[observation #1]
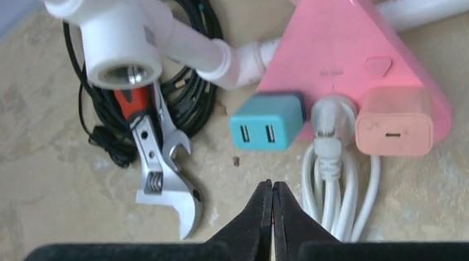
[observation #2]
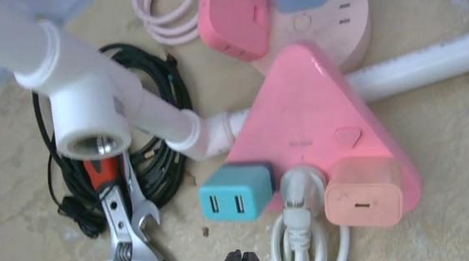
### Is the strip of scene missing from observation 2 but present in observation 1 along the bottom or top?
Bottom

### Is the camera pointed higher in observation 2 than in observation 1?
Yes

